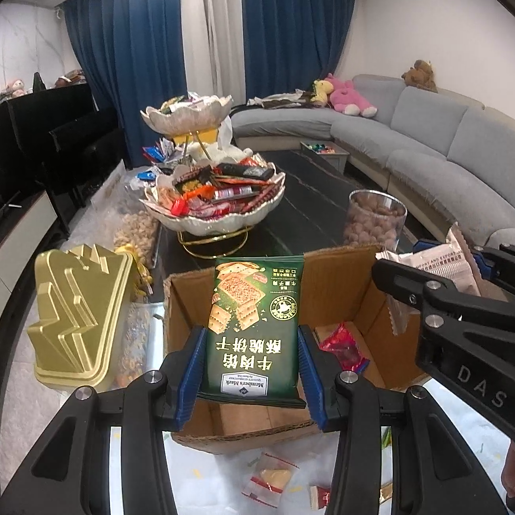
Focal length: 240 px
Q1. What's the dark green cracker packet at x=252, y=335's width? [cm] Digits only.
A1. 4

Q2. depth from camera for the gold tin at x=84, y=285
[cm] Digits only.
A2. 23

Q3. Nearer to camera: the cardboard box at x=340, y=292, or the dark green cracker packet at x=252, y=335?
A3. dark green cracker packet

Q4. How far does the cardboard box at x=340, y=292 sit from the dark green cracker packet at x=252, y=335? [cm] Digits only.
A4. 20

